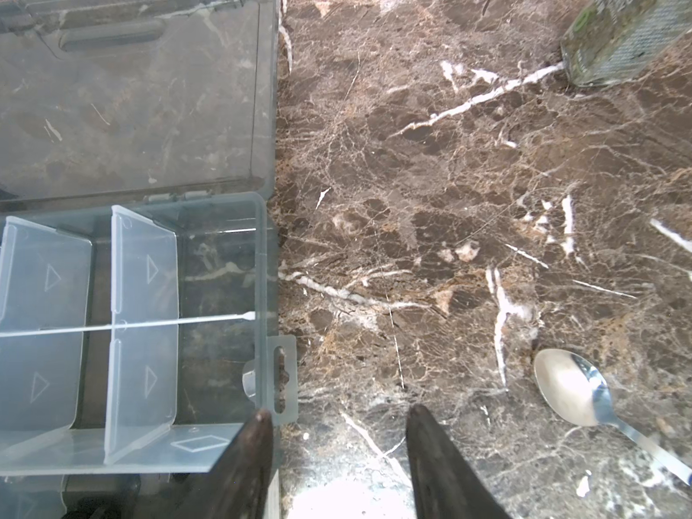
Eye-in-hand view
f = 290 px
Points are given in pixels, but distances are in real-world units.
the point at [640, 171]–the point at [367, 482] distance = 0.270 metres
the point at [392, 132] depth estimate = 0.222 metres
closer: the point at [367, 482] or the point at [502, 158] = The point at [367, 482]
the point at [114, 87] distance from lens = 0.243 metres
depth reading for the point at [409, 292] = 0.203 metres
the point at [640, 171] distance from lens = 0.207 metres
the point at [69, 253] z distance from camera = 0.198 metres
